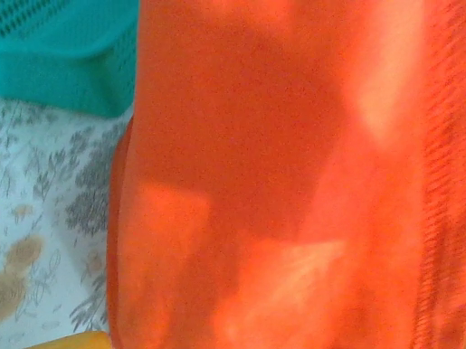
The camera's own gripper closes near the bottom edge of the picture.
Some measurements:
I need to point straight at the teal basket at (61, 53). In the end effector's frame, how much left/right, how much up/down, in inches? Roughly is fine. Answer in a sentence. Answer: To line the gripper up with the teal basket at (61, 53) in its own frame, it should move 8in left and 3in up.
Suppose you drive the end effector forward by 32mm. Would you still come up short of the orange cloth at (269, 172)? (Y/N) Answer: Y.
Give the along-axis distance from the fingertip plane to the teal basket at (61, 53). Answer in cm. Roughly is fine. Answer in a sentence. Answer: The approach depth from the fingertips to the teal basket at (61, 53) is about 27cm.
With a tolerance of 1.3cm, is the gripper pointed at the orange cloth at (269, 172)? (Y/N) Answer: N.
